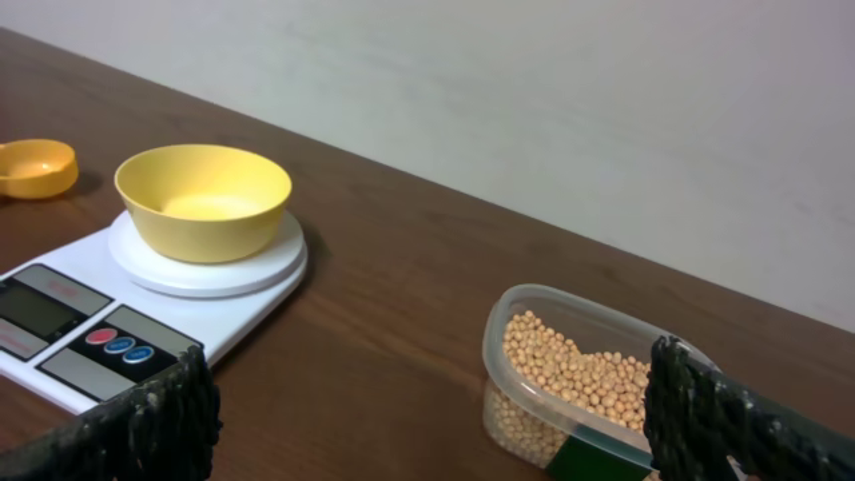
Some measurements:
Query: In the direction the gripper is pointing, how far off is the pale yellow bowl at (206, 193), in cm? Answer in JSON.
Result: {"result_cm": 26.7}
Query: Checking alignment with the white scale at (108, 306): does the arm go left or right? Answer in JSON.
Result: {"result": "left"}
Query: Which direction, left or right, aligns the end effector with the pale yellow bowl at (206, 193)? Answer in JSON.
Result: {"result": "left"}
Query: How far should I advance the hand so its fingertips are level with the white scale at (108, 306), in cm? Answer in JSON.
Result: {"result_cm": 16.3}
